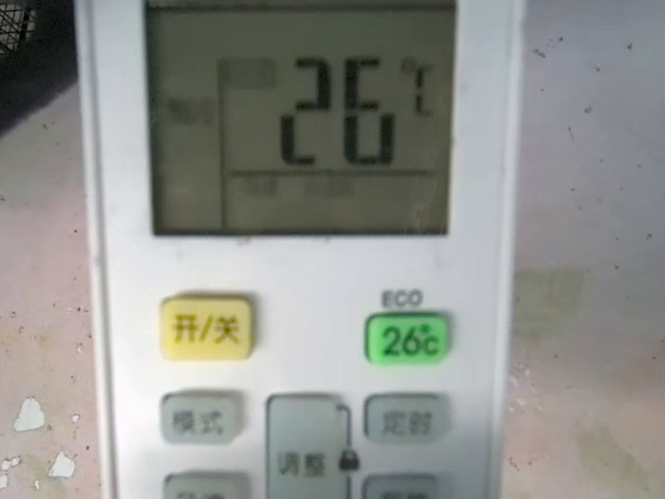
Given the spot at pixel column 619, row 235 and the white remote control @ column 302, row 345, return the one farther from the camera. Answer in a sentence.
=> In this photo, of the spot at pixel column 619, row 235 and the white remote control @ column 302, row 345, the more distant one is the spot at pixel column 619, row 235.
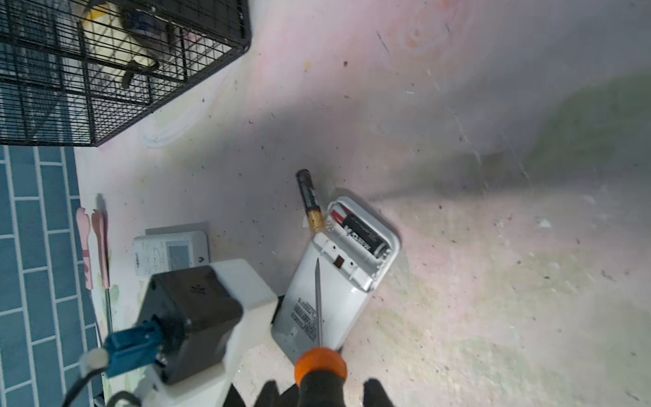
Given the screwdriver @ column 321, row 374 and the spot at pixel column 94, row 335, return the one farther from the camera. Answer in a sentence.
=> In this photo, of the screwdriver @ column 321, row 374 and the spot at pixel column 94, row 335, the more distant one is the spot at pixel column 94, row 335.
